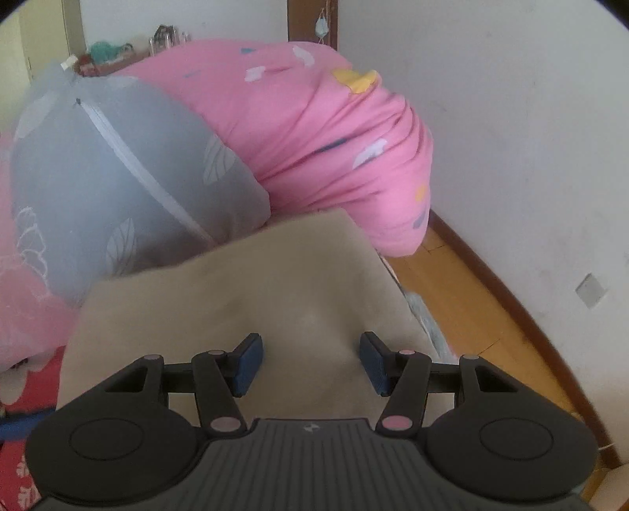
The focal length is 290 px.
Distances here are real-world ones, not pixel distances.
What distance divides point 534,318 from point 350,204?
0.878 meters

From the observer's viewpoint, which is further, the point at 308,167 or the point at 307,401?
the point at 308,167

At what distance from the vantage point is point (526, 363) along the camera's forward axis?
758mm

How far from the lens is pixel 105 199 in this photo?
0.787 feet

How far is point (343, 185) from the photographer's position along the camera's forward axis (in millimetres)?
380

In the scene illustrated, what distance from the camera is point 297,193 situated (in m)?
0.386

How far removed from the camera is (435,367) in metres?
0.089

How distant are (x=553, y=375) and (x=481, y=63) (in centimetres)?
110.9

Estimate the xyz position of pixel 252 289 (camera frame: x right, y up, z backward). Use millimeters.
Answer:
(-35, -12, -174)

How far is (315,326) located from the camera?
153 millimetres

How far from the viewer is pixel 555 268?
705 millimetres

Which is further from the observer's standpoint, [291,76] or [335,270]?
[291,76]

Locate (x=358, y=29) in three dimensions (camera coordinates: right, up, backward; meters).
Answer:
(0.270, 1.391, -1.265)

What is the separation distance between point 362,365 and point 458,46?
120.4 centimetres

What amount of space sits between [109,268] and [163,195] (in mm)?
96

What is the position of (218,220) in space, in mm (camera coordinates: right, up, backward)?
(-95, 51, -289)

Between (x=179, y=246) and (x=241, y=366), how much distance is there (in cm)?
21.5

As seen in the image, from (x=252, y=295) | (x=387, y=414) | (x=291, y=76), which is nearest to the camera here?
(x=387, y=414)

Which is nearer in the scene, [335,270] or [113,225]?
[335,270]

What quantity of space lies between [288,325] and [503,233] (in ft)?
3.354

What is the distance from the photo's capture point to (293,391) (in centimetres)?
13.0

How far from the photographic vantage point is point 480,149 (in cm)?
87.6

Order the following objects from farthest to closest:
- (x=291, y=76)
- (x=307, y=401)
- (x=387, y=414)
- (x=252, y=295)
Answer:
(x=291, y=76)
(x=252, y=295)
(x=307, y=401)
(x=387, y=414)
